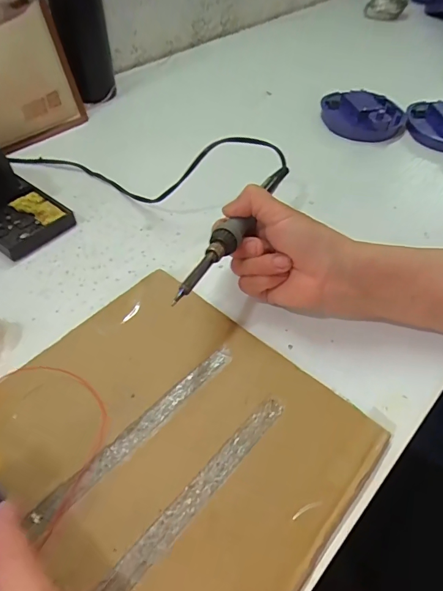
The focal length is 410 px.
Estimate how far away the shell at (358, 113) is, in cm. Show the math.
Opposite edges: (321, 116), (405, 116)
True size across the view ≈ 11.2 cm
Apparent size = 405 - 321 = 84 px
Distance from the camera = focal length × true size / apparent size = 410 × 11.2 / 84 = 54.7 cm
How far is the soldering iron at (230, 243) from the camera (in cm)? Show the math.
Opposite edges: (285, 167), (173, 304)
True size across the view ≈ 14.2 cm
Apparent size = √((285 - 173)² + (304 - 167)²) = 177 px
Distance from the camera = focal length × true size / apparent size = 410 × 14.2 / 177 = 32.9 cm
